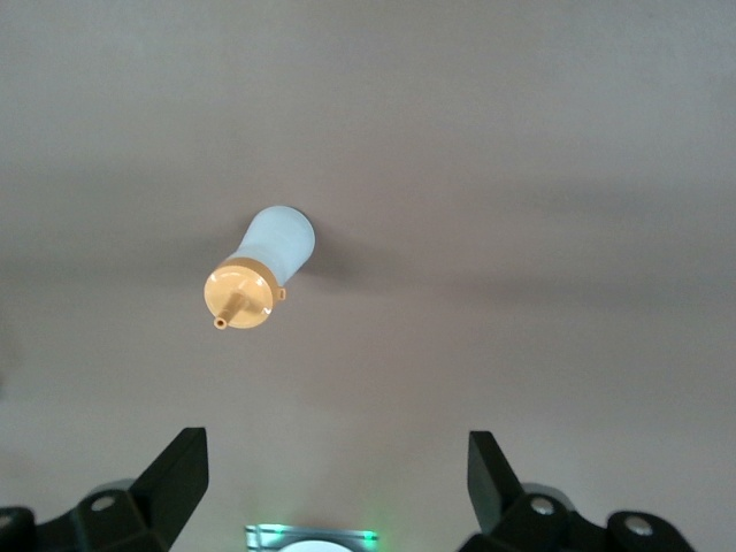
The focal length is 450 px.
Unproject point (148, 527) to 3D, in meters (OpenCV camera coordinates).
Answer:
(-0.057, 0.064, 0.112)

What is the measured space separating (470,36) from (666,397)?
477 mm

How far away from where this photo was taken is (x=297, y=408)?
1.864 ft

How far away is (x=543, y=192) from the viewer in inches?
17.75

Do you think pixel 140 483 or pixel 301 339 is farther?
pixel 301 339

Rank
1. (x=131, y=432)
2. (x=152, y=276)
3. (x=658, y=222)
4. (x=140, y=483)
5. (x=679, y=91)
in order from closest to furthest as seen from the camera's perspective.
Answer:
(x=140, y=483)
(x=679, y=91)
(x=658, y=222)
(x=152, y=276)
(x=131, y=432)

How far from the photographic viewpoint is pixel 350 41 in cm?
40.6

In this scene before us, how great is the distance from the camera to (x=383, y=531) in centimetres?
64.9

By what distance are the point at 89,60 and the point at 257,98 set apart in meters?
0.16

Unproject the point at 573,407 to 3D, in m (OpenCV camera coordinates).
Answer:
(0.252, 0.162, 0.551)

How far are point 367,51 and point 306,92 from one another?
6.8cm

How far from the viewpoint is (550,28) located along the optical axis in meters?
0.40

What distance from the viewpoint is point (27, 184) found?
469mm

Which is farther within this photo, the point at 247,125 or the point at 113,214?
the point at 113,214

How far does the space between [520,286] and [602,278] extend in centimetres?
8.8

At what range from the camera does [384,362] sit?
53.6 cm

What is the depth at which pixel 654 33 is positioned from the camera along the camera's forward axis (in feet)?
1.29
